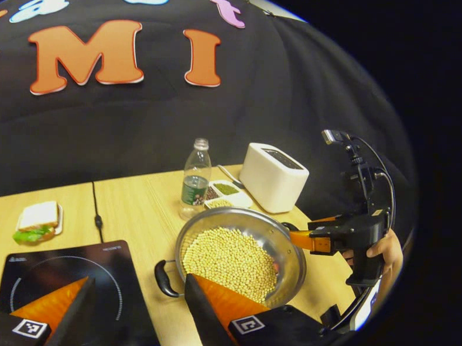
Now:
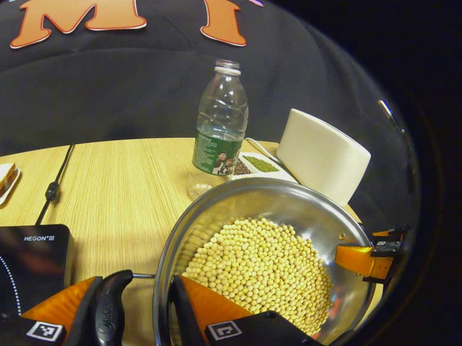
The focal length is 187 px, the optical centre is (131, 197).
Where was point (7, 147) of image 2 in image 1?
[31, 183]
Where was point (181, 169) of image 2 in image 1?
[173, 198]
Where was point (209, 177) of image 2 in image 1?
[191, 206]
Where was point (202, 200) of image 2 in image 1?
[189, 222]
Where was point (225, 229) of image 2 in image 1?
[199, 236]
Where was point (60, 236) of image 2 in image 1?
[121, 246]
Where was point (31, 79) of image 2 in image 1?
[56, 130]
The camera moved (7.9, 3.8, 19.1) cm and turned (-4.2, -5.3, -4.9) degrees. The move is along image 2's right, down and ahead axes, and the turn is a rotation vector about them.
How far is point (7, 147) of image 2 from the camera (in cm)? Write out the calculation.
Same point in image 1: (31, 183)
Lens distortion: too large to triangulate
Depth by eye ≈ 45.0 cm
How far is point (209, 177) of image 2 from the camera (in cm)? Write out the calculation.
Same point in image 1: (191, 206)
Lens distortion: too large to triangulate
Depth by eye ≈ 24.7 cm
